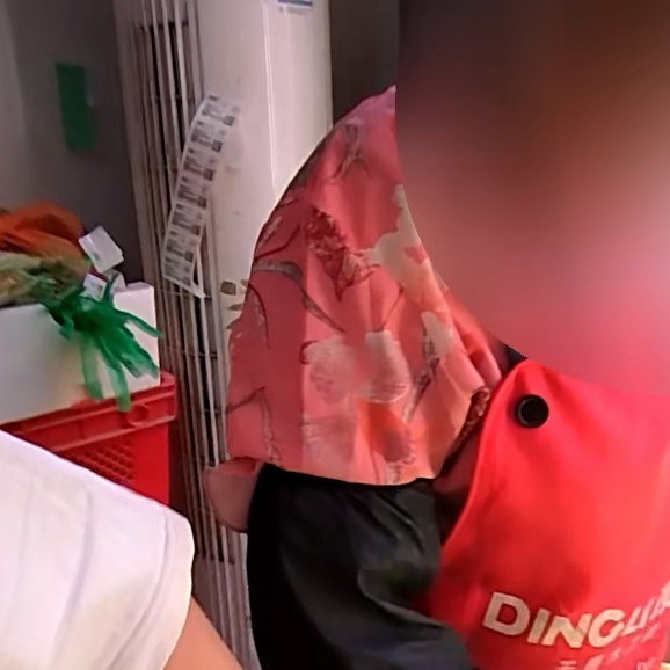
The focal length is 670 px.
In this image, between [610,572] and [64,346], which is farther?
[64,346]

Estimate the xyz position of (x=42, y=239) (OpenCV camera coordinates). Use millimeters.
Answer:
(-491, -161, 1130)

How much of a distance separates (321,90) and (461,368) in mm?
847

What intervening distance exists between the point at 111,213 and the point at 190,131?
0.437m

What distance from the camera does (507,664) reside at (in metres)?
0.453

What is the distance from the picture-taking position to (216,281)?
1.065 m

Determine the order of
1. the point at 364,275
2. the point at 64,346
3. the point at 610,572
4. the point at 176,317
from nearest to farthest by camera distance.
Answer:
the point at 364,275, the point at 610,572, the point at 64,346, the point at 176,317

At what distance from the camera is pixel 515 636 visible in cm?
44.4

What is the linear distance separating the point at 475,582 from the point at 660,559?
133 mm

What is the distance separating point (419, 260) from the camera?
14.33 inches

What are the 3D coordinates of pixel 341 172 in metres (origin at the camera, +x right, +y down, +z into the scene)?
(0.004, -0.093, 0.385)

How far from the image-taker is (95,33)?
111.6 centimetres

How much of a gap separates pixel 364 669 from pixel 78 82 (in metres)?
1.207

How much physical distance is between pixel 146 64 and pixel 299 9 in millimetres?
247

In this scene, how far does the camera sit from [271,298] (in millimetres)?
399

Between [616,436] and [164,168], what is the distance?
32.86 inches

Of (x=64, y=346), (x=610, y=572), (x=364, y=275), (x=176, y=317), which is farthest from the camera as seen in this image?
(x=176, y=317)

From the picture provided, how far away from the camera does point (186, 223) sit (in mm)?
1014

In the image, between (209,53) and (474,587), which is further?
(209,53)

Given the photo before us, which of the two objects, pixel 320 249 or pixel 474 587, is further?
pixel 474 587

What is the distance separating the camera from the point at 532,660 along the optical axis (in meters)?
0.449

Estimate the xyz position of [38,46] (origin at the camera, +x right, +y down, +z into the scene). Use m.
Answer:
(-0.547, -0.532, 1.243)

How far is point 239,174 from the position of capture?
1.022m
